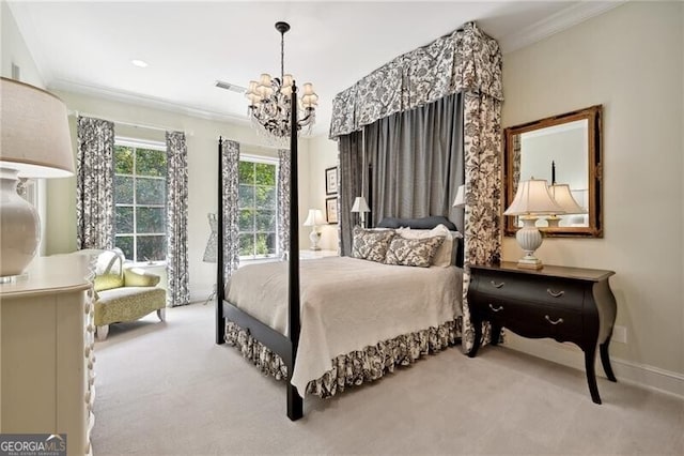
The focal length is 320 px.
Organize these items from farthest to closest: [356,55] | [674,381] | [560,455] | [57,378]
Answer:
[356,55]
[674,381]
[560,455]
[57,378]

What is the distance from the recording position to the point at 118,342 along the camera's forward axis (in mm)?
3111

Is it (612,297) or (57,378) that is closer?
(57,378)

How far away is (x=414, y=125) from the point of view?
364 cm

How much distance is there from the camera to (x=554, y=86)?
2641mm

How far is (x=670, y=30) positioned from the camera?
6.89 ft

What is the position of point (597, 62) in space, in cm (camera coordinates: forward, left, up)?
(240, -192, 124)

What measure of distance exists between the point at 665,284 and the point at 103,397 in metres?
3.77

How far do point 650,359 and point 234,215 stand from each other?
15.6 feet

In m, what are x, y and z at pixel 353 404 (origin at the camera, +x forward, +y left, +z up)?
(2.01, -0.07, -1.10)

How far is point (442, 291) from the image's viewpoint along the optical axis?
2777 millimetres

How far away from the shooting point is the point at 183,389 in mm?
2201

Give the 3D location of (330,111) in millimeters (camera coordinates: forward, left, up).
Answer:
(4902, 171, 1770)

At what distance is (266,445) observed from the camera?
1.64 metres

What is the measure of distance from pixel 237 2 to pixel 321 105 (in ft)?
7.60

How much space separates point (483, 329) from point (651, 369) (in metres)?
1.08

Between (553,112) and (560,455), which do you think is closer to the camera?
(560,455)

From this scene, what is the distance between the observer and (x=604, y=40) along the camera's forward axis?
2.38 m

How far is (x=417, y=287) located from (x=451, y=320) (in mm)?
560

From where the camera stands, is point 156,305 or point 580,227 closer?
point 580,227

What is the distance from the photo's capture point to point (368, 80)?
3701 millimetres

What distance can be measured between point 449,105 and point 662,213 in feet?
6.28

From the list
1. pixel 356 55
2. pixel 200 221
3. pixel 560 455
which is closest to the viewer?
pixel 560 455
